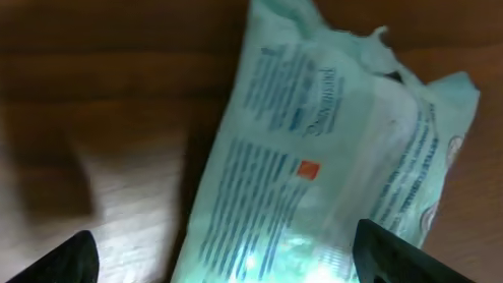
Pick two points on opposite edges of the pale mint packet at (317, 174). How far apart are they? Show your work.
Physical size ≈ 8.0 cm
Edge pixels: (213, 143), (436, 210)
Size in the image = √((436 − 213)² + (210 − 143)²) = 233 px
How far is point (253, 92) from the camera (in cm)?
9.8
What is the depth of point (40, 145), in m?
0.10
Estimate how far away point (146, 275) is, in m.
0.12
